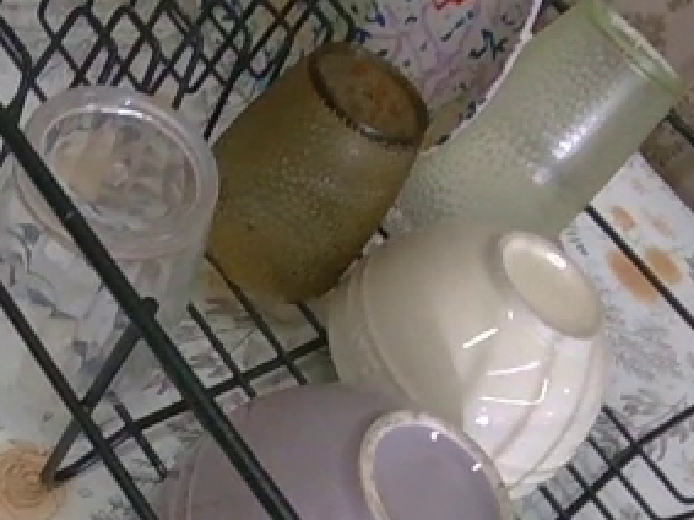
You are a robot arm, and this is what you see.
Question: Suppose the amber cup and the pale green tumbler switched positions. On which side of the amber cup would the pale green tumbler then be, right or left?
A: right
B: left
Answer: B: left

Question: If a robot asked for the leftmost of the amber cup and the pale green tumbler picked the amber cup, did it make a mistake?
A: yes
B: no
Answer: B: no

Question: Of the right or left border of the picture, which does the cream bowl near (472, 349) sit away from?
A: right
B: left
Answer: B: left

